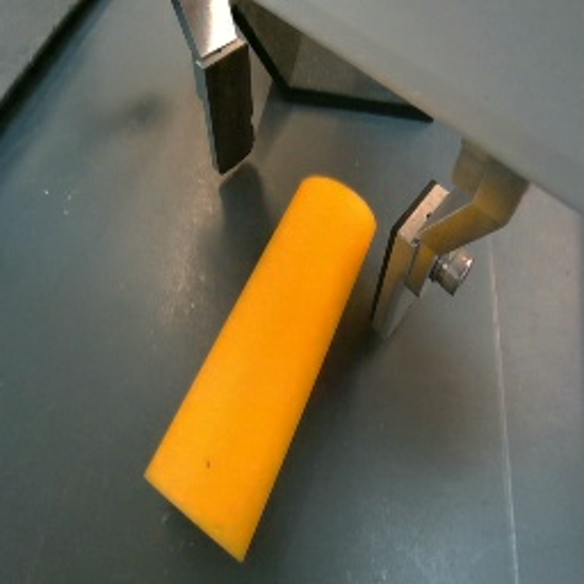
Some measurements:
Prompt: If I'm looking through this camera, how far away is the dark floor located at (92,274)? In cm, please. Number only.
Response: 15.2

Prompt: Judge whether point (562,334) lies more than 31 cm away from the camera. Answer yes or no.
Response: No.

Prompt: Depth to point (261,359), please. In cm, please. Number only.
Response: 10.8

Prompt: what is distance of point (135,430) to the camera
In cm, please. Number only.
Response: 12.4

